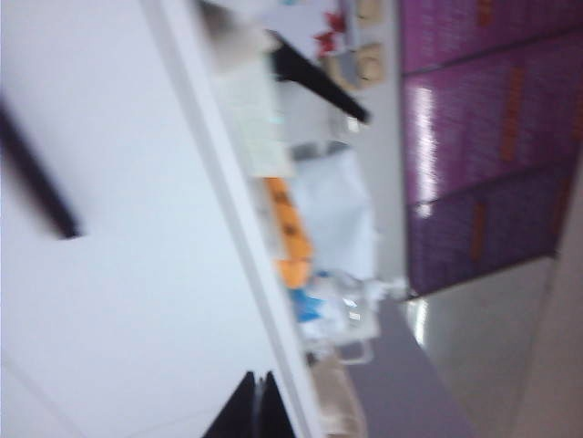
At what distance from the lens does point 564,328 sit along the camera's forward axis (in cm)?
175.5

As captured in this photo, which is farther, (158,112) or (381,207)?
(381,207)

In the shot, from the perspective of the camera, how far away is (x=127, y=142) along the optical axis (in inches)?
9.44

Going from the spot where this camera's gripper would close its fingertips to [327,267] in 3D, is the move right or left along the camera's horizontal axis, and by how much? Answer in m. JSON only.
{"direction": "right", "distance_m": 0.056}

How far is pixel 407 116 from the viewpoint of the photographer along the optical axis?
1075 mm

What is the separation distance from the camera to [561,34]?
3.426 feet

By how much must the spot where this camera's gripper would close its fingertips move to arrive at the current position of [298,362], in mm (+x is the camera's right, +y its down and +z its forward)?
(8, 96, 294)

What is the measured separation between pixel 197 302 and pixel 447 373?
5.565 ft

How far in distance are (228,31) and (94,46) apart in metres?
0.128

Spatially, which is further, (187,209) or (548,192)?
(548,192)

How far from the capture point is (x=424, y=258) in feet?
4.489

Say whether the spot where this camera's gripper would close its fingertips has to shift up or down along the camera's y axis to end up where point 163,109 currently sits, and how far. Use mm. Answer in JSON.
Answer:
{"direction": "up", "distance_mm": 101}

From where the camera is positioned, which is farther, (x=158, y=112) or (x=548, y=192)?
(x=548, y=192)

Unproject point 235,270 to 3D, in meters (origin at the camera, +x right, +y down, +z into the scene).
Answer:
(-0.048, 0.038, 0.311)

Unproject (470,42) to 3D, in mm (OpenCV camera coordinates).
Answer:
(414, -429, 1005)

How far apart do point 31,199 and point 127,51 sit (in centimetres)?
10.5

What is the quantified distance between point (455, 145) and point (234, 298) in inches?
39.46

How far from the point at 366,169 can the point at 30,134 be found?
97.3 cm

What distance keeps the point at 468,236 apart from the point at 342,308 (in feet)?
3.218

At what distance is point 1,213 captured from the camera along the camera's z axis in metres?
0.244

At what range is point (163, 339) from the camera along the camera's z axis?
13.00 inches

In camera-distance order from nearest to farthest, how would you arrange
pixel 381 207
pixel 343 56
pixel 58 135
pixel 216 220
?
pixel 58 135 → pixel 216 220 → pixel 343 56 → pixel 381 207

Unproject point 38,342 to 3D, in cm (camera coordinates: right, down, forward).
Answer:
(-18.9, 8.9, 30.1)

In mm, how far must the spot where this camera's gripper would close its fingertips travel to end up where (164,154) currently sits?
187

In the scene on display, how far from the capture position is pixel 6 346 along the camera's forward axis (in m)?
0.296

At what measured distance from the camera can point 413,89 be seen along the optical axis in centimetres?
103.9

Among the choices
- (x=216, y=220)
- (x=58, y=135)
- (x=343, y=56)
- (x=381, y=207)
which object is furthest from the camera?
(x=381, y=207)
